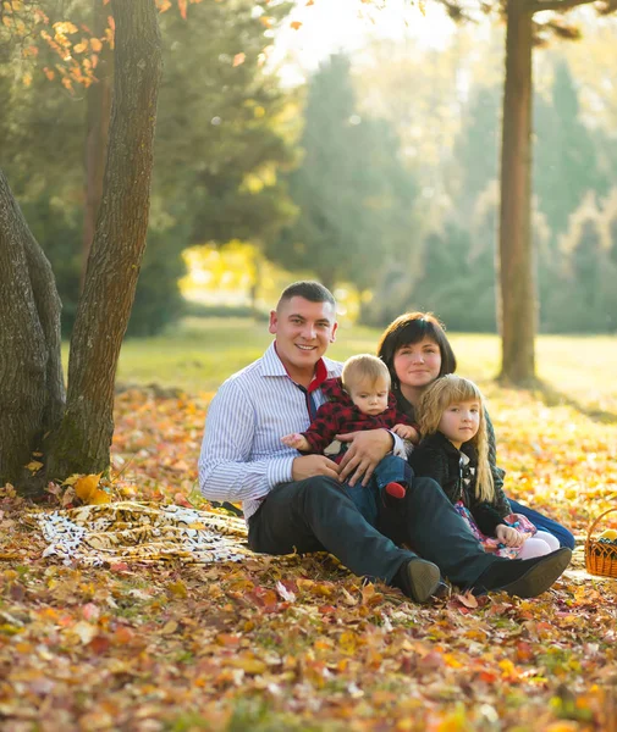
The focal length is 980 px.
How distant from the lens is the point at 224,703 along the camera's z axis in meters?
3.04

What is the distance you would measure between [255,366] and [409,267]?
36.5m

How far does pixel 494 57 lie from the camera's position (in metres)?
60.2

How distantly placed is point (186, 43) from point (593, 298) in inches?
1244

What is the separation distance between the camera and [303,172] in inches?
1407

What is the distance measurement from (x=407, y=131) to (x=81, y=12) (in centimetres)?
5229

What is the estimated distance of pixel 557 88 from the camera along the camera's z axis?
51562mm

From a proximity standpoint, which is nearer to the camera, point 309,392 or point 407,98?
point 309,392

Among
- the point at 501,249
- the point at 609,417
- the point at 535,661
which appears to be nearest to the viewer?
the point at 535,661

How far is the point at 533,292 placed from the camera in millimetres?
14945

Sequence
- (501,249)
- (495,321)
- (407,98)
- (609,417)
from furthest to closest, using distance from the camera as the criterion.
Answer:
(407,98) → (495,321) → (501,249) → (609,417)

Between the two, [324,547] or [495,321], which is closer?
[324,547]

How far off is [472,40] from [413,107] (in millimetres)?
5732

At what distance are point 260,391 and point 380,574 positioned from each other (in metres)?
1.18

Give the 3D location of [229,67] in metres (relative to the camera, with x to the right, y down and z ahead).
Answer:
(-1.25, -4.72, 15.42)

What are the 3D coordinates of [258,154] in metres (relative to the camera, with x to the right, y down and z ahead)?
(-1.17, -4.97, 22.89)

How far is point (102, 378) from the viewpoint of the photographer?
19.9ft

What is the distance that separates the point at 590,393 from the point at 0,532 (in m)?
12.1

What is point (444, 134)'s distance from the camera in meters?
60.2

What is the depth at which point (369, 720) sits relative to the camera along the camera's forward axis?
9.73 ft

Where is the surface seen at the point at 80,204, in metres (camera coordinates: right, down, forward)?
(-3.98, -2.82, 17.03)

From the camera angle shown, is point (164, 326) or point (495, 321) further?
point (495, 321)

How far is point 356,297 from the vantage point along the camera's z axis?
4312 centimetres
